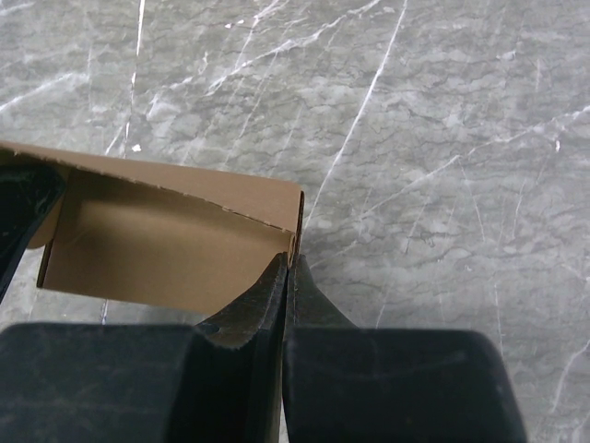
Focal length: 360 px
The real-world distance between the spot at (197, 275) and the spot at (242, 111) is approximately 15.2 cm.
The estimated depth of the spot at (449, 125) from the camera is 28.4 cm.
The spot at (197, 275) appears at a camera distance of 17.3 cm.
The estimated depth of the spot at (242, 111) from the camera is 27.8 cm.
A string stretched from the spot at (341, 61) to the spot at (449, 125) would measure 10.0 cm.
The 3D distance between the spot at (175, 101) and the spot at (191, 64) comes to 3.3 cm.
The spot at (341, 61) lies at roughly 28.8 cm from the camera.
